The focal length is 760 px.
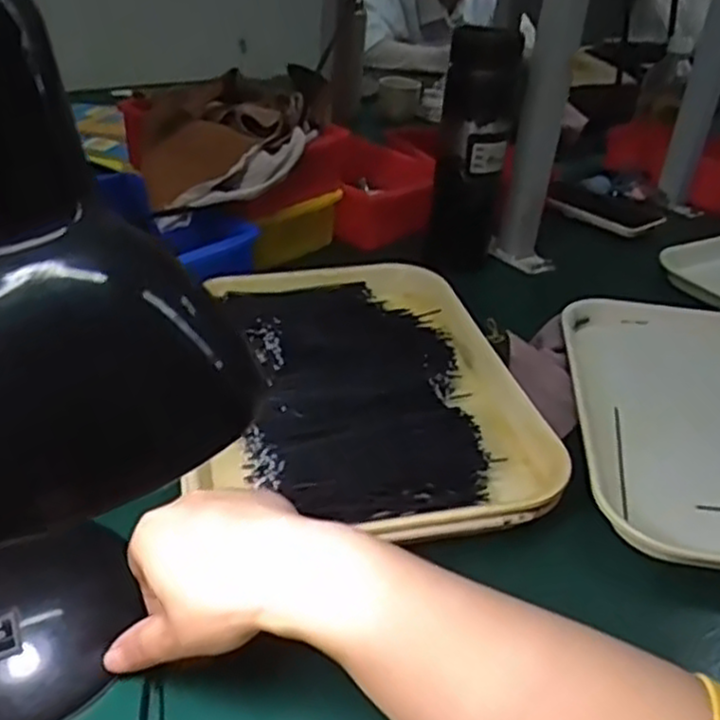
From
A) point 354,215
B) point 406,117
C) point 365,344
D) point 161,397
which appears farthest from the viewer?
point 406,117

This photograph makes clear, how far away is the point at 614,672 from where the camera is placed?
10.66 inches

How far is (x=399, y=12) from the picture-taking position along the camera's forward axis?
5.317ft

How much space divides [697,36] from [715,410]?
54.9cm

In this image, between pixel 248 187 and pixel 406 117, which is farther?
pixel 406 117

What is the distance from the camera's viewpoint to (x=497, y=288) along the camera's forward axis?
0.79m

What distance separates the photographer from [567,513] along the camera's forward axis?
1.466 feet

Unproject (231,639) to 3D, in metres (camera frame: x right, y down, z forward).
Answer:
(-0.050, 0.110, 0.299)

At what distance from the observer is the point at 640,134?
108.1 centimetres

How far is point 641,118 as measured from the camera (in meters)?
1.07

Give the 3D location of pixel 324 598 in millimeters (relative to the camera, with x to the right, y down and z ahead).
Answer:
(-13, 89, 285)

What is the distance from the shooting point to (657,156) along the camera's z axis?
1014 millimetres

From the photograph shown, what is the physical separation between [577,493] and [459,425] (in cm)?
8.2

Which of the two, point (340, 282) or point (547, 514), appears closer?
point (547, 514)

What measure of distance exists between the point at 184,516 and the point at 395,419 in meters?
0.20

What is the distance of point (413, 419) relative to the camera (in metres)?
0.49

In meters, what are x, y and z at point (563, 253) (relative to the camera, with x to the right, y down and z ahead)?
(0.244, -0.128, 0.917)

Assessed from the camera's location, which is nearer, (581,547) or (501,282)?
(581,547)

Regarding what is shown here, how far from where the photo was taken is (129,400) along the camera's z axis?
0.20m

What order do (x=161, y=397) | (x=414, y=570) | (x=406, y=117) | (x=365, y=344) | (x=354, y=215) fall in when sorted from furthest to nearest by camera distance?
(x=406, y=117)
(x=354, y=215)
(x=365, y=344)
(x=414, y=570)
(x=161, y=397)

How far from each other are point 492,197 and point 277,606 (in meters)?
0.57

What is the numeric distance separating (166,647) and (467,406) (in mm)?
295

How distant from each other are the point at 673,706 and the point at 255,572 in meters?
0.16
